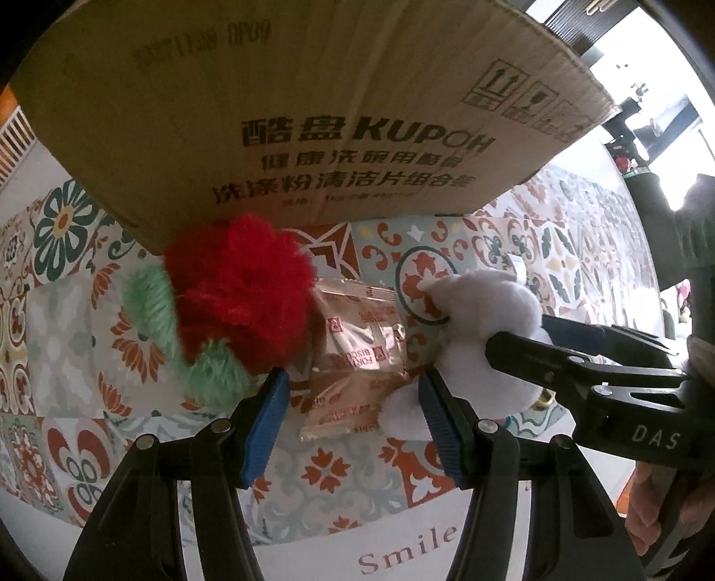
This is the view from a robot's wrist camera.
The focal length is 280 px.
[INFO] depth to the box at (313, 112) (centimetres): 7
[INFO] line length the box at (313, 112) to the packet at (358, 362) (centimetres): 10
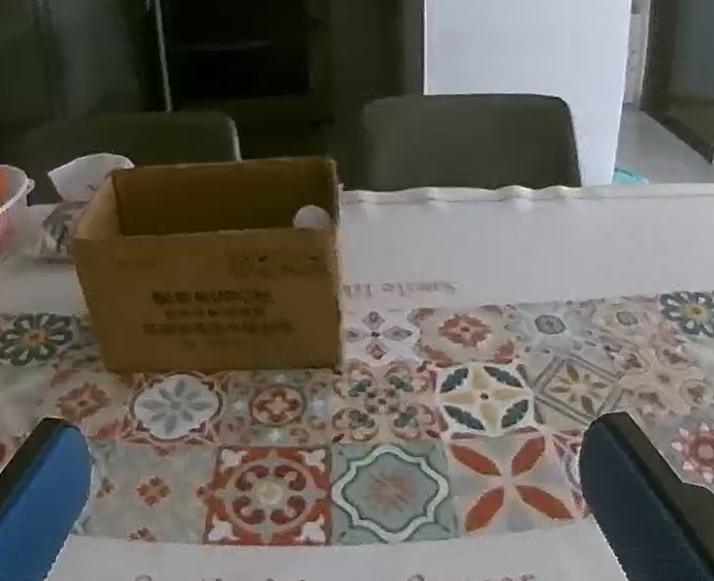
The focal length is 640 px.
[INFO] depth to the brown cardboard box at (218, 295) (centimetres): 54
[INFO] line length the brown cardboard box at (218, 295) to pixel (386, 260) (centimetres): 27
